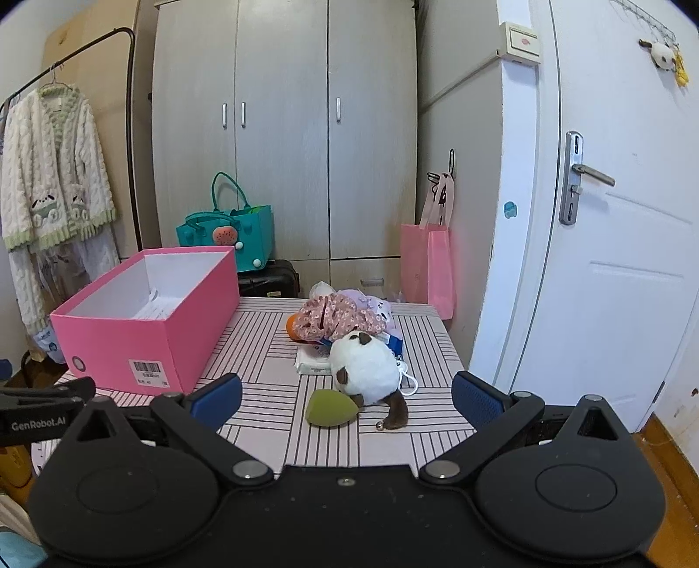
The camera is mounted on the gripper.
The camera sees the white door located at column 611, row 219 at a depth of 605 mm.
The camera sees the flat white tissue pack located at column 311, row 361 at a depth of 408 mm.
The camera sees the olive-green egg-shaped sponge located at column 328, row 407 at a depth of 327 mm.
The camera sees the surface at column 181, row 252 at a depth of 558 mm.
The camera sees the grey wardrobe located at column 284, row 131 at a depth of 1087 mm.
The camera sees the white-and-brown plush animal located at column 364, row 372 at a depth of 336 mm.
